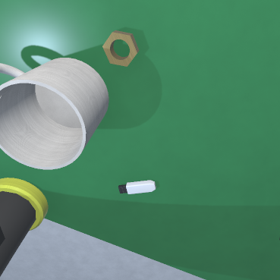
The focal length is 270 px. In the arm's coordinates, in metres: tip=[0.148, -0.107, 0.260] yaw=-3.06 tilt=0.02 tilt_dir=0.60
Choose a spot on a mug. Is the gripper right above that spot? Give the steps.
Mug: at (44, 113)
Where the gripper would land: (167, 66)
Gap right in the image ≈ -0.152 m
Gap up in the image ≈ -0.058 m
Image right, in the arm's axes = (cos(yaw), sin(yaw)) = (cos(-3.06), sin(-3.06)) = (-0.997, -0.082)
Image up, in the arm's axes = (-sin(yaw), cos(yaw)) = (0.082, -0.997)
Move = gap right × image right + gap up × image up = -0.152 × (-0.997, -0.082) + (-0.058) × (0.082, -0.997) = (0.147, 0.070) m
Target = tip + move = (0.148, -0.107) + (0.147, 0.070) = (0.295, -0.037) m
Length of the move = √(0.147² + 0.070²) = 0.163 m
Lined up (within 0.02 m)? 0.163 ≥ 0.02, so no
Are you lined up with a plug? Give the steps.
Plug: at (137, 187)
Where the gripper would land: (167, 66)
Gap right in the image ≈ -0.043 m
Gap up in the image ≈ -0.166 m
Image right, in the arm's axes = (cos(yaw), sin(yaw)) = (cos(-3.06), sin(-3.06)) = (-0.997, -0.082)
Image up, in the arm's axes = (-sin(yaw), cos(yaw)) = (0.082, -0.997)
Move = gap right × image right + gap up × image up = -0.043 × (-0.997, -0.082) + (-0.166) × (0.082, -0.997) = (0.029, 0.169) m
Target = tip + move = (0.148, -0.107) + (0.029, 0.169) = (0.177, 0.062) m
Length of the move = √(0.029² + 0.169²) = 0.171 m
Lined up (within 0.02 m)? 0.171 ≥ 0.02, so no
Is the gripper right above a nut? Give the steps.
Nut: at (112, 52)
Where the gripper would land: (167, 66)
Gap right in the image ≈ -0.060 m
Gap up in the image ≈ 0.017 m
Image right, in the arm's axes = (cos(yaw), sin(yaw)) = (cos(-3.06), sin(-3.06)) = (-0.997, -0.082)
Image up, in the arm's axes = (-sin(yaw), cos(yaw)) = (0.082, -0.997)
Move = gap right × image right + gap up × image up = -0.060 × (-0.997, -0.082) + 0.017 × (0.082, -0.997) = (0.061, -0.012) m
Target = tip + move = (0.148, -0.107) + (0.061, -0.012) = (0.209, -0.119) m
Length of the move = √(0.061² + (-0.012)²) = 0.062 m
Lined up (within 0.02 m)? 0.062 ≥ 0.02, so no
